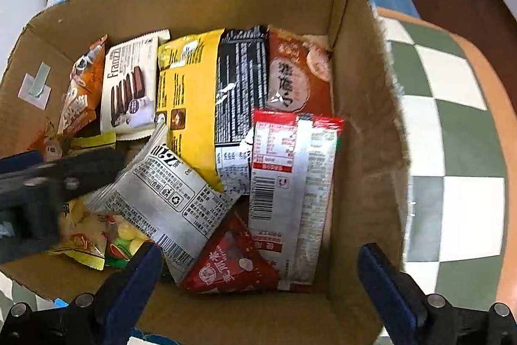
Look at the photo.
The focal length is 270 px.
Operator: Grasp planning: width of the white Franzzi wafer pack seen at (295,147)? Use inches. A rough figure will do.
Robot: 2 inches.
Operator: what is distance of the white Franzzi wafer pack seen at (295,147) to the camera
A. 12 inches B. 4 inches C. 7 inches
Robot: C
